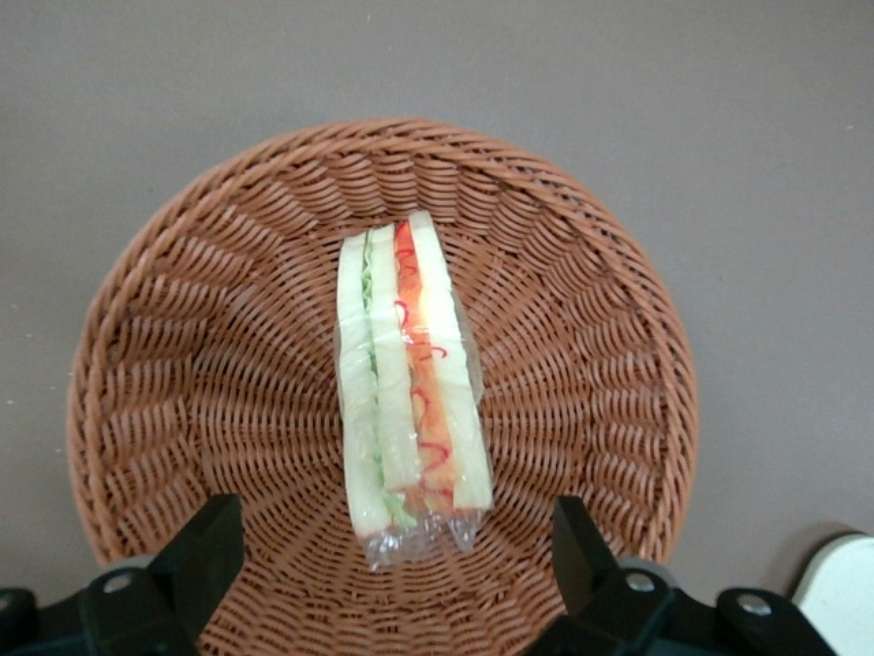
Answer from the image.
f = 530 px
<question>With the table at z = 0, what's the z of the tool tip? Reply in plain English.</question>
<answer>The tips are 0.14m up.</answer>
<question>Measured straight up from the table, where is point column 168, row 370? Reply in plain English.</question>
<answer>Its height is 0.02m.</answer>
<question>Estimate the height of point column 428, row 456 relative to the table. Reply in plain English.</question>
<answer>It's 0.13m up.</answer>
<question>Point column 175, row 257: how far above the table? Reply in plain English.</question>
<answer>It's 0.05m up.</answer>
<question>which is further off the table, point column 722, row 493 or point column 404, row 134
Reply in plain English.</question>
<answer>It's point column 404, row 134.</answer>
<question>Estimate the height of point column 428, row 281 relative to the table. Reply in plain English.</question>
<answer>Its height is 0.08m.</answer>
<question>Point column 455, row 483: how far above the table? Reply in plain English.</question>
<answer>Its height is 0.13m.</answer>
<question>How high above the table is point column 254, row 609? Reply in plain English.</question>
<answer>Its height is 0.03m.</answer>
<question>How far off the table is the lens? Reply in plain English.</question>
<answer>It's 0.29m up.</answer>
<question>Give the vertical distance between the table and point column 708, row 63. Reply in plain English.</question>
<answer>It's 0.00m up.</answer>
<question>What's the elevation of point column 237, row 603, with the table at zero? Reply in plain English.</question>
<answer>Its height is 0.03m.</answer>
